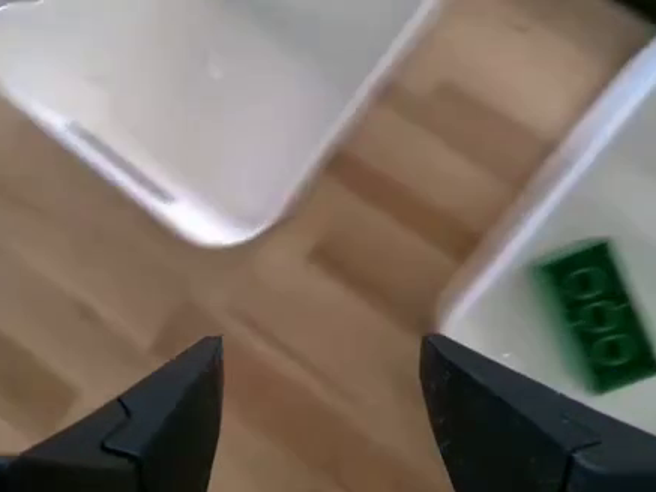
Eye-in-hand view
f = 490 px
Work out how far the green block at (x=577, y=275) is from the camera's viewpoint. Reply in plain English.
The green block at (x=577, y=275) sits about 22.3 centimeters away.
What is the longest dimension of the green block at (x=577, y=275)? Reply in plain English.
Estimated 6.7 centimeters.
